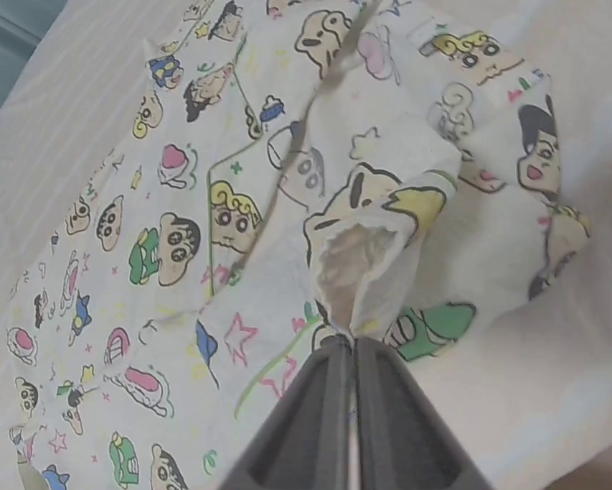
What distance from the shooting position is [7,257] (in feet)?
1.881

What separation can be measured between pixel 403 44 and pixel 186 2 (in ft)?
1.106

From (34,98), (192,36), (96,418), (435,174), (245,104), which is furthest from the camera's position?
(34,98)

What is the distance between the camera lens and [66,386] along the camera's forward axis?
341mm

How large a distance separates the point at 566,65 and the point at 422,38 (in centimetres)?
7.9

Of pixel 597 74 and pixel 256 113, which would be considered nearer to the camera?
pixel 597 74

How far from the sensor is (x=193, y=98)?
297 millimetres

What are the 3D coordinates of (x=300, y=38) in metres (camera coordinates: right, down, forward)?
(-0.006, -0.130, 0.212)

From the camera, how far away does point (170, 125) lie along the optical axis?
0.313 m

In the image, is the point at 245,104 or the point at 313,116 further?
the point at 245,104

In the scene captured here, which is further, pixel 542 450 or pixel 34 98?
pixel 34 98

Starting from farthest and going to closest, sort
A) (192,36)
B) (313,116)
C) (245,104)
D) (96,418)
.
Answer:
1. (192,36)
2. (96,418)
3. (245,104)
4. (313,116)

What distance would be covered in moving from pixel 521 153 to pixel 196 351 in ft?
0.690

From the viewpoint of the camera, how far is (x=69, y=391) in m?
0.317

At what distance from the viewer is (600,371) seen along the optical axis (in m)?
0.124

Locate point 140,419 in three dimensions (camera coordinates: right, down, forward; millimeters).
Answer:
(-119, 130, 257)

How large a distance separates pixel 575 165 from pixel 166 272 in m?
0.256

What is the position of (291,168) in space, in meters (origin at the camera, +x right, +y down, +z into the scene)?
(-0.009, -0.047, 0.228)

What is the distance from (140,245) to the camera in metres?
0.310

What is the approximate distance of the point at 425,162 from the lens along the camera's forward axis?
0.130 m

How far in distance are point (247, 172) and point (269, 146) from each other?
0.076 ft

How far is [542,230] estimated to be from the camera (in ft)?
0.379

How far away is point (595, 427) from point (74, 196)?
1.719ft
